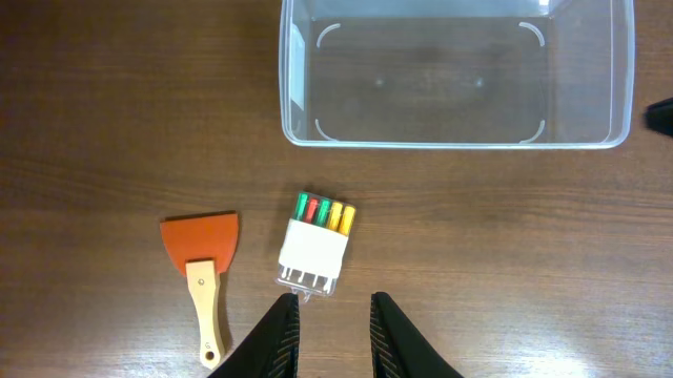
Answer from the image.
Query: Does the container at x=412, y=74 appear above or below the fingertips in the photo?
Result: above
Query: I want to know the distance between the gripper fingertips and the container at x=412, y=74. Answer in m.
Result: roughly 0.378 m
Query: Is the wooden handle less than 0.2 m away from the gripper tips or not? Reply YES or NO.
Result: NO
